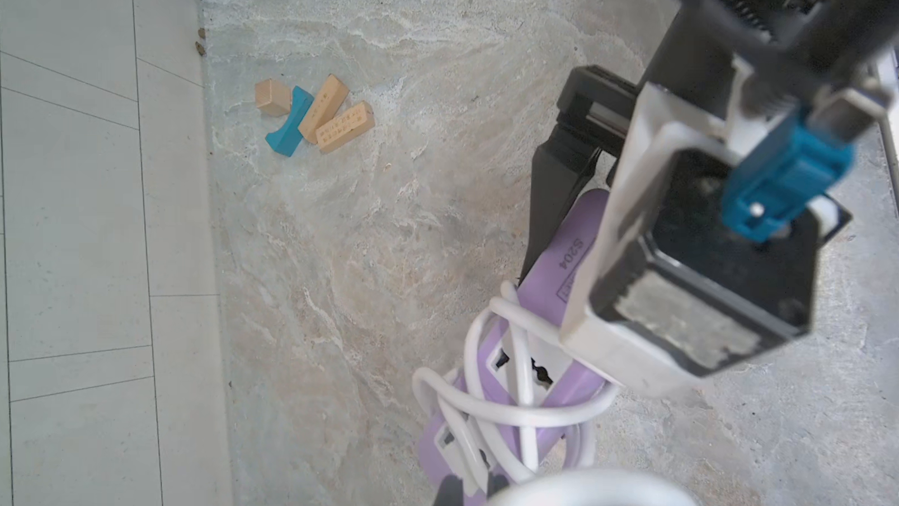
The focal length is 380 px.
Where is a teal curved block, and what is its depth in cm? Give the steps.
Position in the image: (283, 140)
Edges: (275, 151), (309, 93)
Span in pixels = sqrt((309 - 275)^2 + (151 - 93)^2) = 67 px
Real span: about 7.8 cm
Depth = focal length * real span / span in pixels = 380 * 7.8 / 67 = 44.2 cm
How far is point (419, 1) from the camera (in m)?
0.414
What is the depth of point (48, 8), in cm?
43.0
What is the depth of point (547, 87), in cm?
35.4
